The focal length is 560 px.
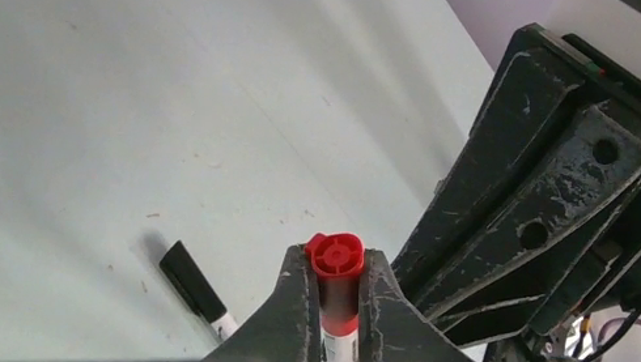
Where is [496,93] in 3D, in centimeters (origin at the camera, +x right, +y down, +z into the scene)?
(5.7, -2.8, 17.9)

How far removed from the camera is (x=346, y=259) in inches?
4.87

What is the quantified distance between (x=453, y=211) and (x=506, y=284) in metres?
0.034

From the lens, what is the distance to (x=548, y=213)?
0.167 m

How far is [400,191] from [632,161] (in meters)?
0.303

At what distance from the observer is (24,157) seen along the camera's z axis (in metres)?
0.252

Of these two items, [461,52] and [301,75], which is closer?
[301,75]

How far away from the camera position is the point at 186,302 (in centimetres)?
27.5

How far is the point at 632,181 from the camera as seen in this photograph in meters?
0.154

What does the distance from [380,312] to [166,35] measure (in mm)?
290

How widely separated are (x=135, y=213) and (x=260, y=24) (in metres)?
0.195

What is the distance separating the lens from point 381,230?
0.411 m

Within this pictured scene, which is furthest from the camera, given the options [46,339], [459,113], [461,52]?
[461,52]

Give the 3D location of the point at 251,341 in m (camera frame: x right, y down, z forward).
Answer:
(-0.010, 0.024, 0.085)

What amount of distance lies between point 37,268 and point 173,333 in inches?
2.59

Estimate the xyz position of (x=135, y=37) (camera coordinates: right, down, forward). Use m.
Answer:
(-0.104, -0.081, 0.326)

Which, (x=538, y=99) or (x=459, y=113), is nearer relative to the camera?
(x=538, y=99)

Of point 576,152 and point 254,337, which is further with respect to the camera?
point 576,152

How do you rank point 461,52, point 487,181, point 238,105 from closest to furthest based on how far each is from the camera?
point 487,181 → point 238,105 → point 461,52

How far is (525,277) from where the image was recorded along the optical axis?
0.193m

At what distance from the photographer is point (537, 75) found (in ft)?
0.551

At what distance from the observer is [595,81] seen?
0.162 m

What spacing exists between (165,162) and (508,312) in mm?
191
